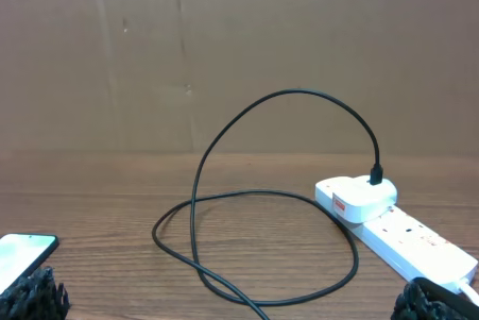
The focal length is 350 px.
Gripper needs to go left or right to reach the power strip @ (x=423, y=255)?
Right!
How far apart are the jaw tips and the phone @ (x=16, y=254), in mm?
It's 393 mm.
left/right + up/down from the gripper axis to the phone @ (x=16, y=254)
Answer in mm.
In the gripper's own frame, pointing the fingers straight at the phone @ (x=16, y=254) calls for a shift of 255 mm to the left and 180 mm down.
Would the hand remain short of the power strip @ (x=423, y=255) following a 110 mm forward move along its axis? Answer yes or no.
yes
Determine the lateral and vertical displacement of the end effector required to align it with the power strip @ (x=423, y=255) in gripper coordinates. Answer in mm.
You'd move 177 mm to the right and 144 mm down.
